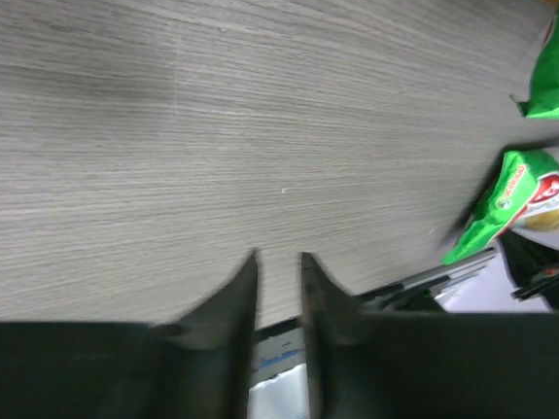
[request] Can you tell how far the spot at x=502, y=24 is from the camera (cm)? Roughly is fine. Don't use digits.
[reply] twenty-four centimetres
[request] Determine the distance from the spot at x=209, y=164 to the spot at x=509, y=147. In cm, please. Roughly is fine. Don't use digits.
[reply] thirty-seven centimetres
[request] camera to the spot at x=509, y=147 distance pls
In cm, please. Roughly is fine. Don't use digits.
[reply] forty-one centimetres
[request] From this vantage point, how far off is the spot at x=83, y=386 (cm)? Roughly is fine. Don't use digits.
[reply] three centimetres
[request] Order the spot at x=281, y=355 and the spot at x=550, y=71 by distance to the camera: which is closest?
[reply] the spot at x=550, y=71
